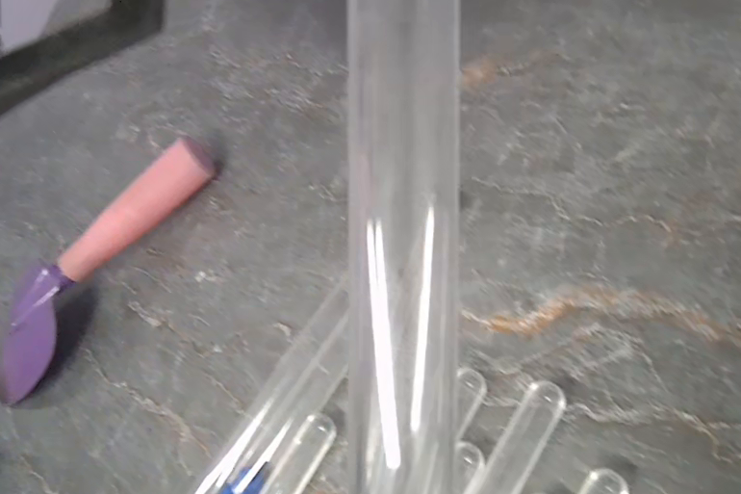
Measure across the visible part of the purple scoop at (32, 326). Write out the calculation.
Real span ≈ 8.4 cm
Opposite edges: (12, 404), (50, 264)
Span in pixels = √((50 - 12)² + (404 - 264)²) = 145 px
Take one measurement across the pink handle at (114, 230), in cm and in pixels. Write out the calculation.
Real span ≈ 10.5 cm
Opposite edges: (66, 275), (205, 149)
Span in pixels = √((205 - 66)² + (275 - 149)²) = 188 px
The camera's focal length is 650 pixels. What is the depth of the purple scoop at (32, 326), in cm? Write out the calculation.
Depth = focal length · real span / span in pixels = 650 · 8.4 / 145 = 37.7 cm
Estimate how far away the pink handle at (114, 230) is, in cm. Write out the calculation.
Depth = focal length · real span / span in pixels = 650 · 10.5 / 188 = 36.3 cm
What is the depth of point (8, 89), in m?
0.172
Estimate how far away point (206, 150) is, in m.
0.375
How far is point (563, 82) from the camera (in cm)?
26.8
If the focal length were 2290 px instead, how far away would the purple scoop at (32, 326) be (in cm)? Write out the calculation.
Depth = focal length · real span / span in pixels = 2290 · 8.4 / 145 = 132.7 cm
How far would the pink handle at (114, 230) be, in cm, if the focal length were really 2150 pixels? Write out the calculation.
Depth = focal length · real span / span in pixels = 2150 · 10.5 / 188 = 120.1 cm
